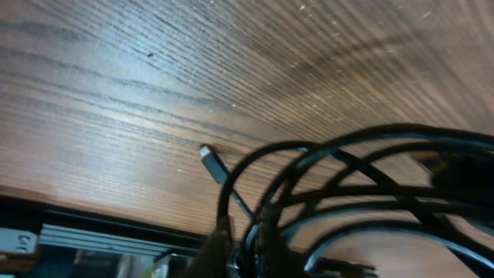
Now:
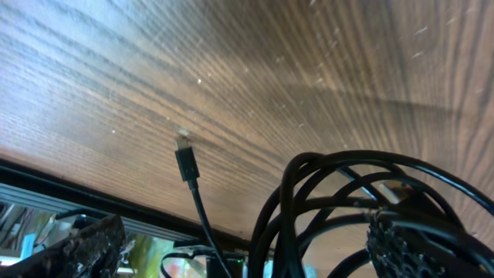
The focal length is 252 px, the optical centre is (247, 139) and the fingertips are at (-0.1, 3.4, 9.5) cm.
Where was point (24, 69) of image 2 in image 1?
[108, 136]
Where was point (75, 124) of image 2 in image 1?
[150, 172]
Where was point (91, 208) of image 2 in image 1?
[179, 247]
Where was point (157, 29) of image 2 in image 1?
[189, 74]
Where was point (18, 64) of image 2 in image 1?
[104, 133]
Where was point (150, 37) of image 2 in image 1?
[186, 82]
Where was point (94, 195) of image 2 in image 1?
[179, 235]
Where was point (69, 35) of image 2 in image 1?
[131, 100]
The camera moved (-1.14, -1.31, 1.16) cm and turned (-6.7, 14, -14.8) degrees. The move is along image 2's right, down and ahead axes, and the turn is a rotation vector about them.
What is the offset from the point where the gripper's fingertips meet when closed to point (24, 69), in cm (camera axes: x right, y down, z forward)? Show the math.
In image 1: (108, 136)
Lens distortion: small
Without the rotation = (108, 136) rotated by (6.7, -14, 14.8) degrees = (21, 51)
Parallax in y = 51 - 69 = -18 px
Pixels from centre = 51 - 139 = -88 px
Depth = (focal length * move down - pixels from centre * move ahead) / parallax = (252 * (-1.31) - (-88) * 1.16) / (-18) = (-330.12 - (-102.08)) / (-18) = -228.04 / (-18) = 12.7 cm
Right of the camera ~ -11.4 cm
Down from the camera ~ -3.6 cm
From the fingertips = (right, down, depth) - fingertips = (-11.4, -3.6, 12.7) - (-0.1, 3.4, 9.5) = (-11.3, -7.0, 3.2) cm
Between the fingers? no
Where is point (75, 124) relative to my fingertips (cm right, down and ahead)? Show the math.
In image 1: (150, 172)
Lens distortion: small
Without the rotation = (150, 172) rotated by (6.7, -14, 14.8) degrees = (69, 107)
Parallax in y = 107 - 124 = -17 px
Pixels from centre = 107 - 139 = -32 px
Depth = (focal length * move down - pixels from centre * move ahead) / parallax = (252 * (-1.31) - (-32) * 1.16) / (-17) = (-330.12 - (-37.12)) / (-17) = -293 / (-17) = 17.2 cm
Right of the camera ~ -11.9 cm
Down from the camera ~ -1.0 cm
From the fingertips = (right, down, depth) - fingertips = (-11.9, -1.0, 17.2) - (-0.1, 3.4, 9.5) = (-11.8, -4.4, 7.7) cm
Between the fingers? no
